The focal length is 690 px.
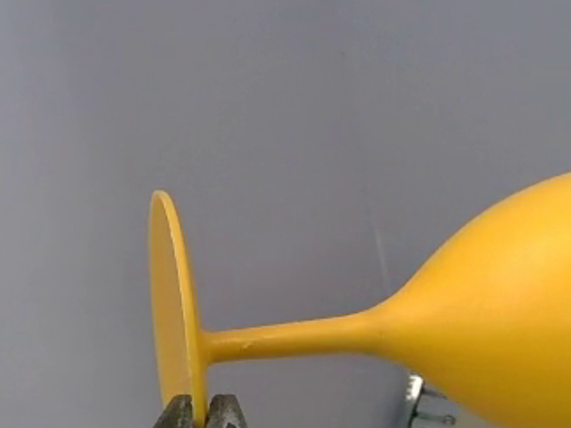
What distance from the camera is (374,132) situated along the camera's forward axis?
56.4 centimetres

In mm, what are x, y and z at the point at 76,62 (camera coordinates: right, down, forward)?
(-88, -63, 290)

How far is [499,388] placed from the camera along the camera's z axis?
0.16 m

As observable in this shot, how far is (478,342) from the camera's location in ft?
0.51

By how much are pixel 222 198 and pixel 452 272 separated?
24.0 cm

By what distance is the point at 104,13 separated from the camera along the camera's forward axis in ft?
0.99

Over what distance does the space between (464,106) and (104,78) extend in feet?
0.99

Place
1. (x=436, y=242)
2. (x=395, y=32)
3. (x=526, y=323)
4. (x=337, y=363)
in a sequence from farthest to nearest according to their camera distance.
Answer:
(x=436, y=242), (x=337, y=363), (x=395, y=32), (x=526, y=323)

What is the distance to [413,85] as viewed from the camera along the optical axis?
0.52 metres

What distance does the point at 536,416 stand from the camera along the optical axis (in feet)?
0.52

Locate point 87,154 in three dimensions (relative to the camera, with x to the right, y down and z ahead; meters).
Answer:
(-0.085, -0.025, 0.294)

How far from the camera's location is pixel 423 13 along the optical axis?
48.3cm

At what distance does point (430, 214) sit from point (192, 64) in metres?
0.31

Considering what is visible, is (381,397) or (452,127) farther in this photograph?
(381,397)

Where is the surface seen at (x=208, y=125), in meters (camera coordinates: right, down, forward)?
(-0.042, -0.046, 0.373)

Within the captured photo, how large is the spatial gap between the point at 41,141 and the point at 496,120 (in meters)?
0.35

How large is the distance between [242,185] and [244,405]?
0.472ft

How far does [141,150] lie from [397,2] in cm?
23.8

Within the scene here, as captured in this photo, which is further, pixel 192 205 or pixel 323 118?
pixel 323 118

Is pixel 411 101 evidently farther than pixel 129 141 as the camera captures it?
Yes

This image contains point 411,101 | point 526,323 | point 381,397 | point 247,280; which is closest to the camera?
point 526,323

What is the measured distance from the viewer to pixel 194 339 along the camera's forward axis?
0.14 m

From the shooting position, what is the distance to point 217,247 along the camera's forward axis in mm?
389
